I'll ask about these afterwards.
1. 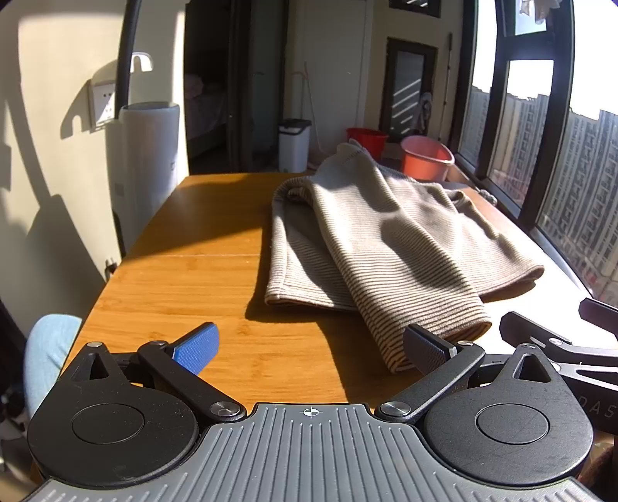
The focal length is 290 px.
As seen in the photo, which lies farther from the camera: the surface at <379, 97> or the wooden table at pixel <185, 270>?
the surface at <379, 97>
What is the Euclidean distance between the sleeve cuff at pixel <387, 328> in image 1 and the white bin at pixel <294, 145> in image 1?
203.7 centimeters
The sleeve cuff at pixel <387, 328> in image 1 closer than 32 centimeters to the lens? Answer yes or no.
yes
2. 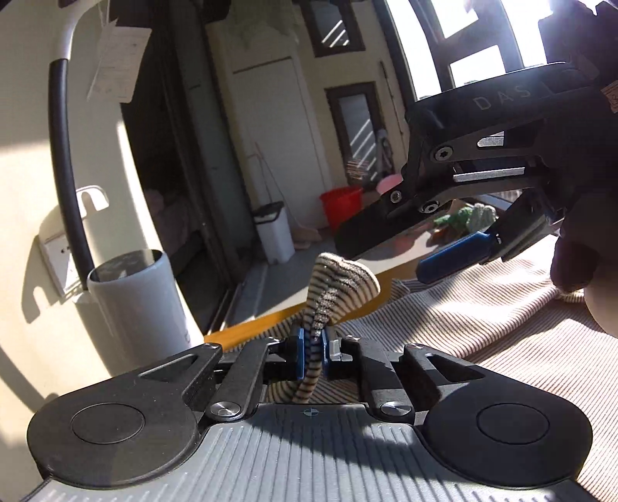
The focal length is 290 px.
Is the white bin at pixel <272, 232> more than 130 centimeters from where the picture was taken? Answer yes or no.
yes
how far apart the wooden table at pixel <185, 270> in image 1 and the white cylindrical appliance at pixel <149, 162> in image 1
31.3 centimeters
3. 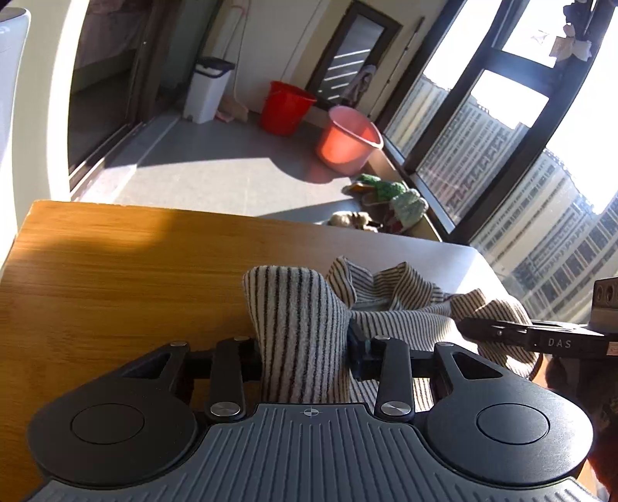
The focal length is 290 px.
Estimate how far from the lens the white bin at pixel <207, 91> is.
141.7 centimeters
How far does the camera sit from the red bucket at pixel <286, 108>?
179.9 centimeters
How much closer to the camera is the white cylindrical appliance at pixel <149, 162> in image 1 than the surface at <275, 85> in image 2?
165.9 centimeters
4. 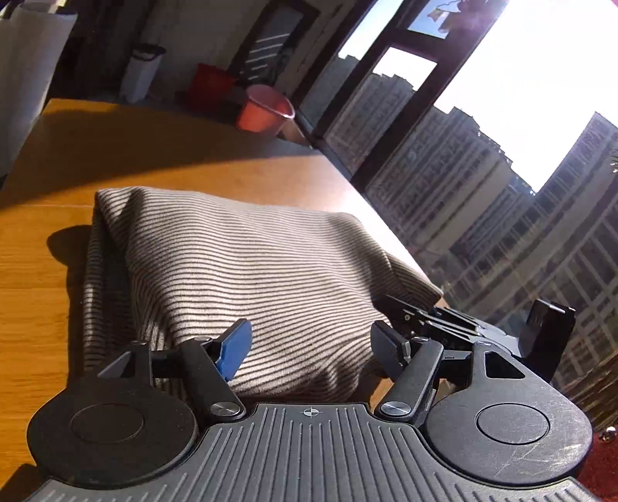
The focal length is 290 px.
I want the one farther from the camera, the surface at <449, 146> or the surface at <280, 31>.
the surface at <280, 31>
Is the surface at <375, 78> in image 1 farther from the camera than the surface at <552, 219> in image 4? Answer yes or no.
yes
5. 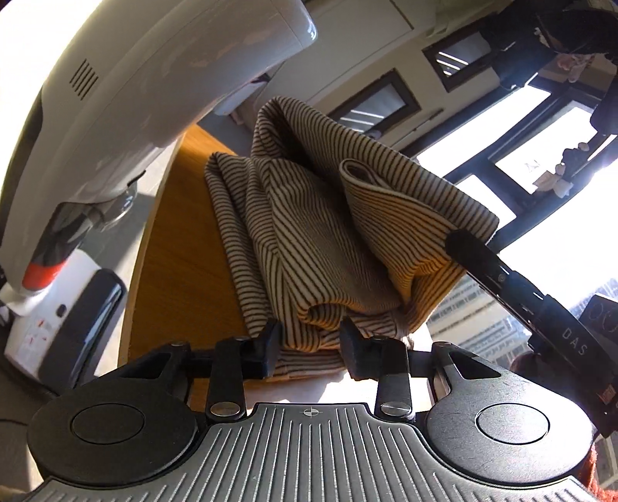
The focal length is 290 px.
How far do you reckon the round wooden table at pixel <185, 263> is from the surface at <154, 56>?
14.1 centimeters
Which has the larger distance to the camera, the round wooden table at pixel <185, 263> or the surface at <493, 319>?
the surface at <493, 319>
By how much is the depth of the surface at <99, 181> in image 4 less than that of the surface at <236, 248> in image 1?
9.7 centimeters
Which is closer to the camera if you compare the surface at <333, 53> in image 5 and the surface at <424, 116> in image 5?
the surface at <333, 53> in image 5
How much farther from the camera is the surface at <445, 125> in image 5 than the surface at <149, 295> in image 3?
210.2 centimeters
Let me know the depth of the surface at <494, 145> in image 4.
101.4 centimeters
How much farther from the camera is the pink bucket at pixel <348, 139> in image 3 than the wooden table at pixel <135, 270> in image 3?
155.4 centimeters
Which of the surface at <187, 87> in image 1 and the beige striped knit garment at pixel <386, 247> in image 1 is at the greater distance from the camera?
the surface at <187, 87> in image 1
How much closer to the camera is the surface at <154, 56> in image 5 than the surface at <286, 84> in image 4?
218.4 centimeters
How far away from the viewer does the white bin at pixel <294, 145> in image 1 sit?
203.3 centimeters
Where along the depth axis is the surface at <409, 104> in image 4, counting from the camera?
131.3 centimeters
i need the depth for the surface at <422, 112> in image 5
222.2 centimeters
